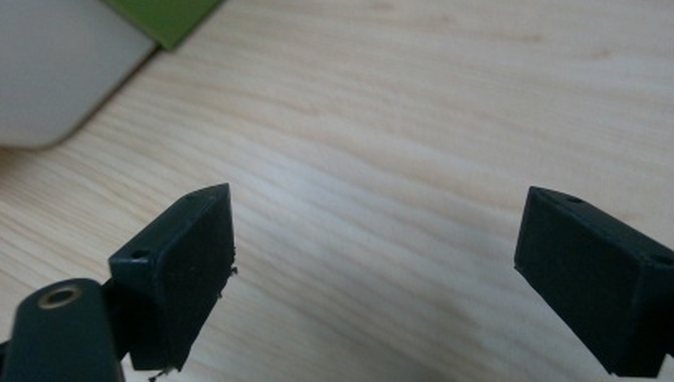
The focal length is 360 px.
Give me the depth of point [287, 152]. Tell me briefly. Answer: The depth is 6.3 inches.
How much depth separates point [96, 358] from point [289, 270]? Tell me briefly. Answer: That's about 3.3 inches.
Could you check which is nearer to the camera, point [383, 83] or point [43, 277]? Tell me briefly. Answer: It's point [43, 277].
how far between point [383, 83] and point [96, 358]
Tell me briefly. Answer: About 6.4 inches apart.
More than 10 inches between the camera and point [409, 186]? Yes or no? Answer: No.
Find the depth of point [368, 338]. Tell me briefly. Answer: Its depth is about 4.6 inches.
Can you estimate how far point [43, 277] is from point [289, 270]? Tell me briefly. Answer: Somewhere around 3.7 inches.
